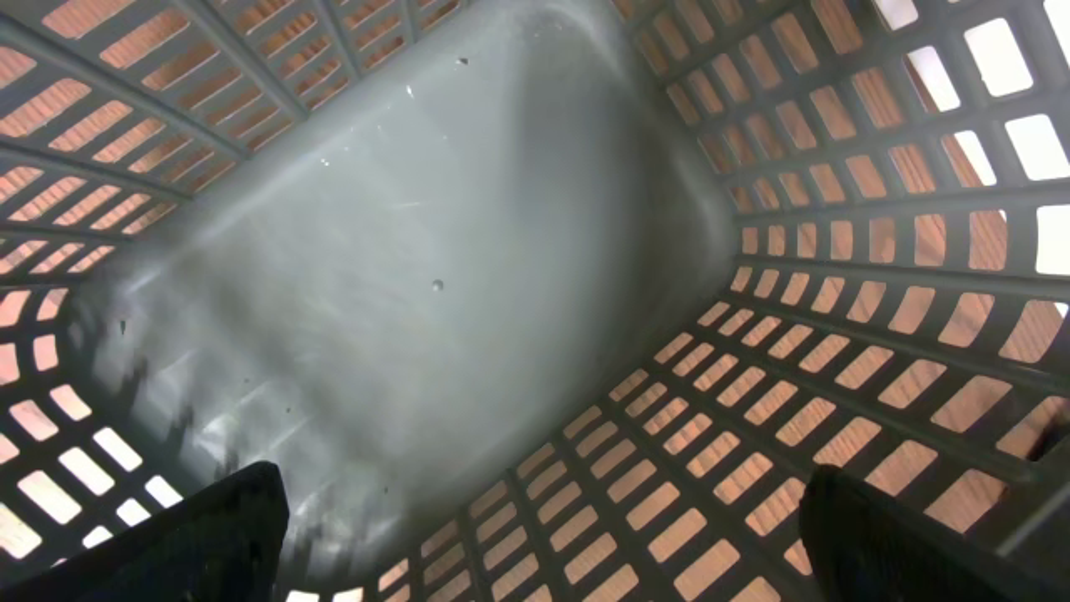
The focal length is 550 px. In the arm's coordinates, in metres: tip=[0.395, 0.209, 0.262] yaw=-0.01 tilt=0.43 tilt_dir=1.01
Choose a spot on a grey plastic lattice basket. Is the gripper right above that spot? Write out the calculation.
Grey plastic lattice basket: pixel (473, 209)
Where the gripper would land: (444, 321)
Error right in the image ≈ 0.018 m
Error up in the image ≈ 0.068 m
Image right, in the arm's axes = (cos(yaw), sin(yaw)) = (cos(-0.01), sin(-0.01)) = (1.000, -0.010)
Image up, in the arm's axes = (-sin(yaw), cos(yaw)) = (0.010, 1.000)
Move = error right · image right + error up · image up = 0.018 · (1.000, -0.010) + 0.068 · (0.010, 1.000) = (0.019, 0.068) m
Target = tip + move = (0.395, 0.209) + (0.019, 0.068) = (0.414, 0.277) m
Length of the move = √(0.019² + 0.068²) = 0.071 m
Lined up (within 0.02 m)? 0.071 ≥ 0.02, so no
